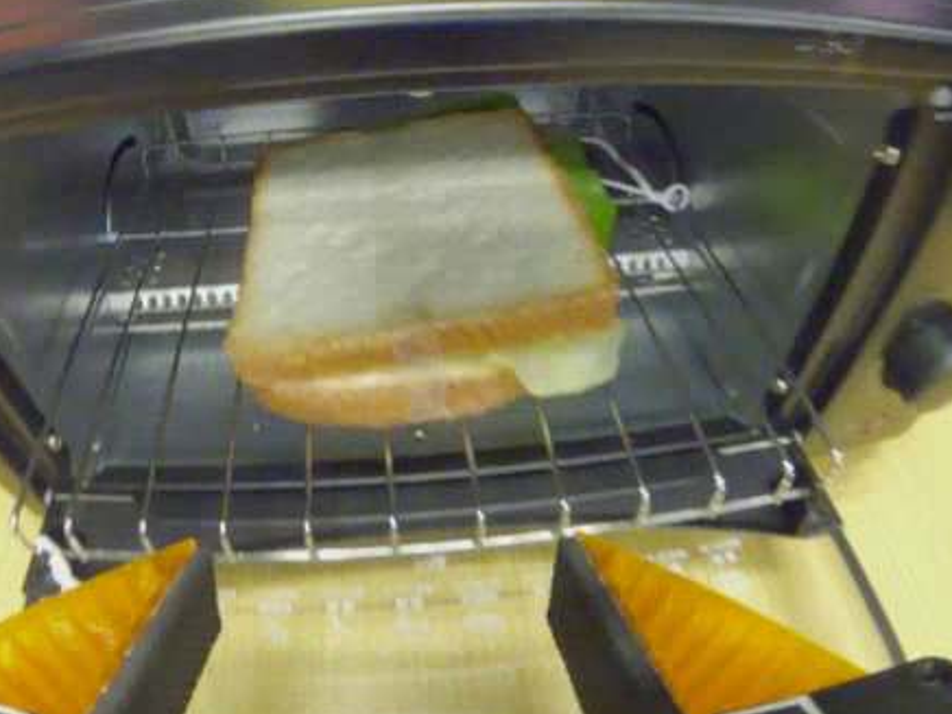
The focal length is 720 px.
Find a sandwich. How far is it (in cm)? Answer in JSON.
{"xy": [429, 291], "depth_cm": 17.5}
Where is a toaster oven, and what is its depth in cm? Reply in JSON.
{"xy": [837, 127], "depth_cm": 15.8}
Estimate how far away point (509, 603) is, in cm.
19.8
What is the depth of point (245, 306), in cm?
18.0
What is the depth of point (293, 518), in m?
0.20
